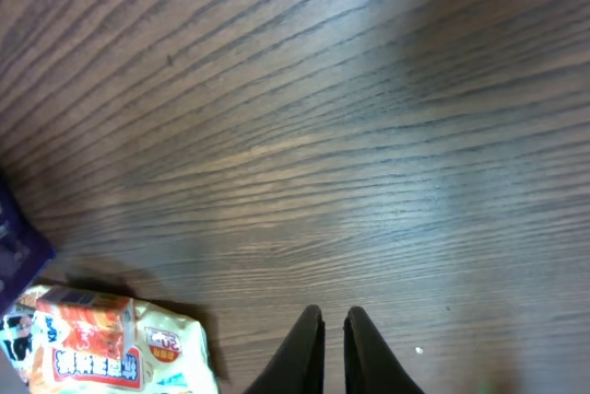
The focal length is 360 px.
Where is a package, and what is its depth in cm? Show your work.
Location: (89, 316)
Endpoints: (80, 351), (90, 291)
Apparent span = sqrt((90 - 80)^2 + (351 - 291)^2) = 61 px
True span: about 5.3 cm
Depth = focal length * true span / apparent span = 360 * 5.3 / 61 = 31.3 cm
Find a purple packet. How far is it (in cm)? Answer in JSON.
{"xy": [19, 250], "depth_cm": 27.2}
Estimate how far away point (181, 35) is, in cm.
16.8
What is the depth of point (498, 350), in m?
0.260
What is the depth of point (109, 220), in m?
0.264
